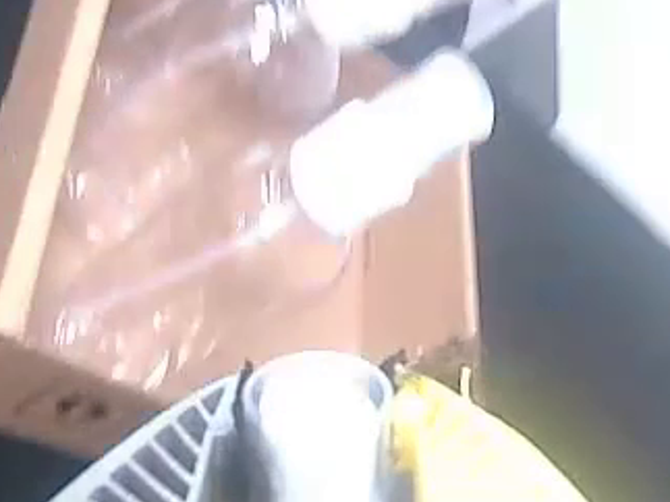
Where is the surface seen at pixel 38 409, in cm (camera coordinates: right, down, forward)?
(-7.8, 4.2, 25.1)

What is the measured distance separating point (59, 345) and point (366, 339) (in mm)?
132

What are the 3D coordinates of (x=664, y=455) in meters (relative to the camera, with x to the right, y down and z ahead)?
(0.172, 0.106, 0.483)

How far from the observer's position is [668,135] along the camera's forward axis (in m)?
0.992

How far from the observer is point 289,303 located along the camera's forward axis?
35.5cm

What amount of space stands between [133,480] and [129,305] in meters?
0.206

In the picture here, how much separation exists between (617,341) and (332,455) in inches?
16.20

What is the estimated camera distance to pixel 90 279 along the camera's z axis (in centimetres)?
30.4

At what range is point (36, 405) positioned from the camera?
24.9 cm

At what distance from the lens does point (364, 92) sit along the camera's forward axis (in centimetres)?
45.2

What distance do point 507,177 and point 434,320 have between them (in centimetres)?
16.6

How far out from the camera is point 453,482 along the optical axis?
0.110m

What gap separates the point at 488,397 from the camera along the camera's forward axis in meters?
0.402

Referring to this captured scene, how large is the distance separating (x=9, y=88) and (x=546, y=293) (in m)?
0.273

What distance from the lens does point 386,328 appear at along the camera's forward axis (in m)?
0.369

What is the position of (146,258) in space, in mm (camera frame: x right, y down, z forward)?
(-64, 2, 322)

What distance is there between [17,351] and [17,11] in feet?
0.502

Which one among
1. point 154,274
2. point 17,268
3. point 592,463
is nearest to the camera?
point 17,268

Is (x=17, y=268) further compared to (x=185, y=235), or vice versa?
(x=185, y=235)

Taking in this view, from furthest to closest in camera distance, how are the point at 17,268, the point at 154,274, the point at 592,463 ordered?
the point at 592,463 → the point at 154,274 → the point at 17,268

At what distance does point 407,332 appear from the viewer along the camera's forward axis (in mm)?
360

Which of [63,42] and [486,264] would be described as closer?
[63,42]

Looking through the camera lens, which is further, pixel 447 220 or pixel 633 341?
pixel 633 341
